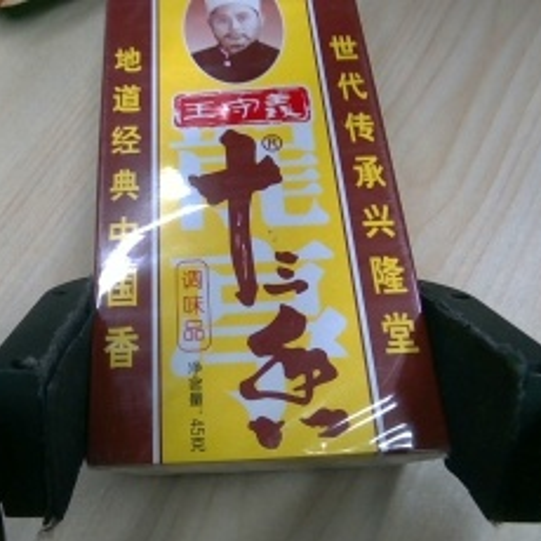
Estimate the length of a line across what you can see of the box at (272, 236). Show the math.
True size: about 5.2 cm
Edges: (97, 236), (405, 236)
Size in the image = 405 - 97 = 308 px
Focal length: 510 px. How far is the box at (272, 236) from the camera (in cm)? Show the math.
Distance from the camera = focal length * true size / size in the image = 510 * 5.2 / 308 = 8.6 cm
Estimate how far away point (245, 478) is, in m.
0.104
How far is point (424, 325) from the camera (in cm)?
8.1
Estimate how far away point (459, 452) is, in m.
0.077
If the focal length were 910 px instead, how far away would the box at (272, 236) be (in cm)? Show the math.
Distance from the camera = focal length * true size / size in the image = 910 * 5.2 / 308 = 15.4 cm
